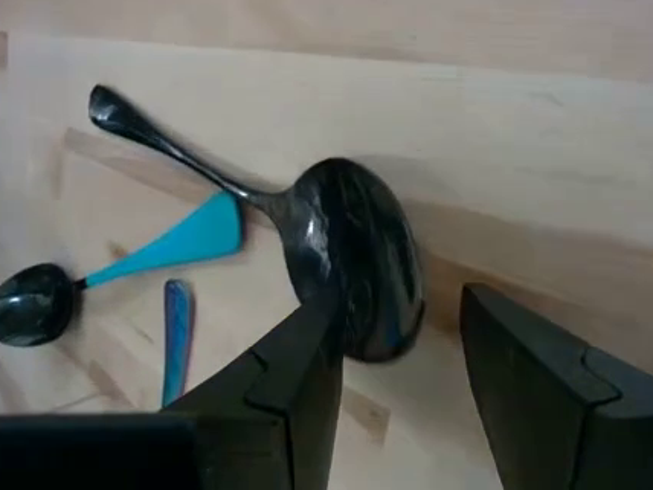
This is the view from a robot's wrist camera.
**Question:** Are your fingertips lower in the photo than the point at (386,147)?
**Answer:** Yes.

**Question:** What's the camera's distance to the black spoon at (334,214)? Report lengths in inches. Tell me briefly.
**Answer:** About 4.9 inches.

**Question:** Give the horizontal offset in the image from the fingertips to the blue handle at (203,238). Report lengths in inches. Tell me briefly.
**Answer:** It comes to 2.7 inches left.

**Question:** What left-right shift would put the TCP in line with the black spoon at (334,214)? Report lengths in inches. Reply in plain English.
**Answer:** 0.7 inches left to line up with the black spoon at (334,214).

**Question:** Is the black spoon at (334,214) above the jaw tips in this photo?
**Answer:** Yes.

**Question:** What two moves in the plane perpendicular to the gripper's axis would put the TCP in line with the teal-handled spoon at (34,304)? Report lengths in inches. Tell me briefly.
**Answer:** Go 6.9 inches left and 2.6 inches down.

